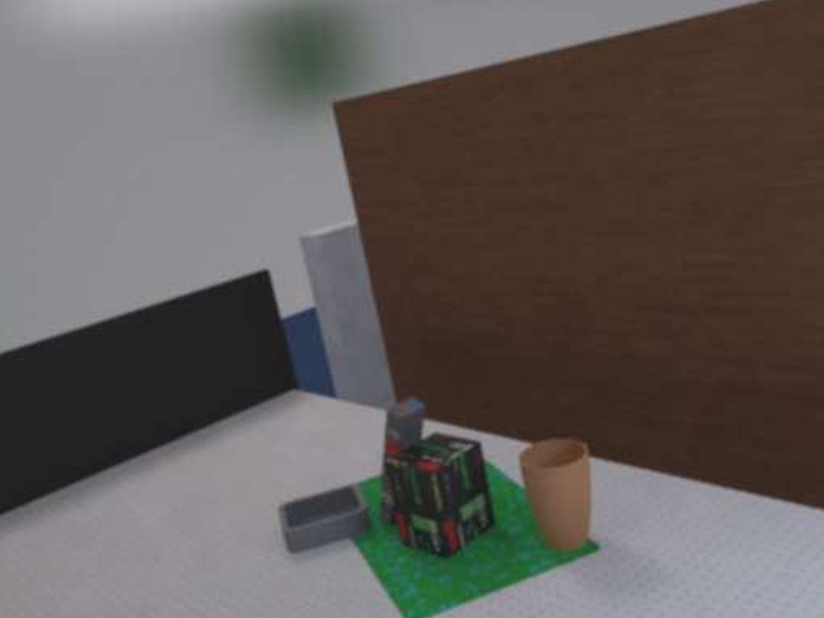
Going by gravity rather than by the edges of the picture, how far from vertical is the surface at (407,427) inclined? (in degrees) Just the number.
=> 22
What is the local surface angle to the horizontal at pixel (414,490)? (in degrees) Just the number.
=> 90
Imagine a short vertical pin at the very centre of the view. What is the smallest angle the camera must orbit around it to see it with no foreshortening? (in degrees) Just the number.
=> 13
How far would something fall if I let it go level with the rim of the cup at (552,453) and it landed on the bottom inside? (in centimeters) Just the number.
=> 10.2
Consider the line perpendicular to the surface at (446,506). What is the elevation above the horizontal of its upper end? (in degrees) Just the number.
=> 0
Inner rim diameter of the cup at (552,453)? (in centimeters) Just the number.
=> 7.2
